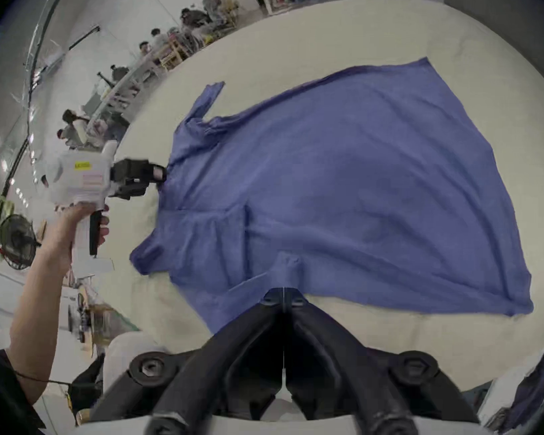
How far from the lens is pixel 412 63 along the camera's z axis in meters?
0.217

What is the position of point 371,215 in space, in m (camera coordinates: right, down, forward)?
(0.107, -0.001, 0.187)

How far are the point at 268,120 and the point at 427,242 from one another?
303 mm

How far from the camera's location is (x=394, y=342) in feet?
0.456

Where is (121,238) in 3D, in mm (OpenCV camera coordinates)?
(-419, 65, 419)

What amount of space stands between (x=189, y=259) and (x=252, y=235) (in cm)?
11.1

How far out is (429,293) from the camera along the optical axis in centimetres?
13.6

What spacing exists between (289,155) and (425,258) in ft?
0.716

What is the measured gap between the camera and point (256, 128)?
0.312 metres

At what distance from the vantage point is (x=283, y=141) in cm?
27.5

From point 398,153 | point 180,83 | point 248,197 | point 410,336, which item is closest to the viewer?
point 410,336

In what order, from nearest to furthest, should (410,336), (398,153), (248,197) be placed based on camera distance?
(410,336), (398,153), (248,197)

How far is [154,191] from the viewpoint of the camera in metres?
0.399

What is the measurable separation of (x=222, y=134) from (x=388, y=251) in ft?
1.122

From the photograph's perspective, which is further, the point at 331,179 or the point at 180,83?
the point at 180,83

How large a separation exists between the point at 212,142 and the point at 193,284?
262mm

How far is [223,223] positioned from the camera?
26.2cm

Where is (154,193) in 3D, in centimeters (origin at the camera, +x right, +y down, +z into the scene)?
(-27.7, -5.2, 39.3)

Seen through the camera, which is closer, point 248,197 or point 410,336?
point 410,336

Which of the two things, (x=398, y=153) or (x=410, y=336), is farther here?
(x=398, y=153)

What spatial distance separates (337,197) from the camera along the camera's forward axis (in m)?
0.211

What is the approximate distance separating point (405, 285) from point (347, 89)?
30.8 centimetres

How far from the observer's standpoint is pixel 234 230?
0.250m
